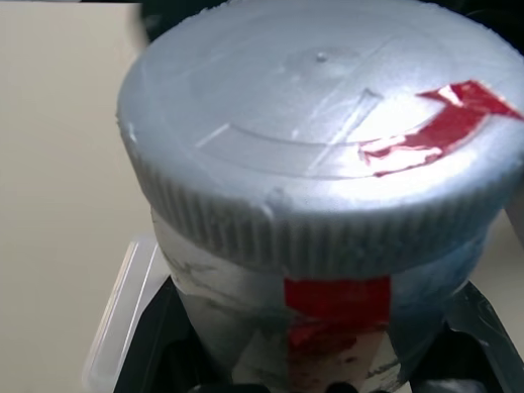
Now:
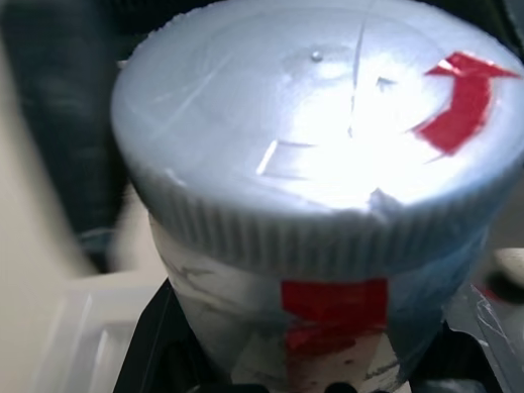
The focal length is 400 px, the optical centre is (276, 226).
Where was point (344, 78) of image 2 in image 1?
moved
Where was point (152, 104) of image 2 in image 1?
moved
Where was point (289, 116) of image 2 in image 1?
moved
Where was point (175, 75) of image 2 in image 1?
moved
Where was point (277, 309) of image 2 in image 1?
on the gripper
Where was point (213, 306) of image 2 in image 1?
on the gripper
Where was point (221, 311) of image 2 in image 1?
on the gripper
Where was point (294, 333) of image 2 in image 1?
on the gripper
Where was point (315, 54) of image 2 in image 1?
moved
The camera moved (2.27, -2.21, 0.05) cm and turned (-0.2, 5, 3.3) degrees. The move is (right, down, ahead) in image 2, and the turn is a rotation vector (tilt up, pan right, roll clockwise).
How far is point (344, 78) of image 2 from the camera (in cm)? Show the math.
Match in image 1: it moved, so can't triangulate
Depth ≈ 5.9 cm
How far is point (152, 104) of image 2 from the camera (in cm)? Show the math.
Match in image 1: it moved, so can't triangulate
Depth ≈ 5.8 cm
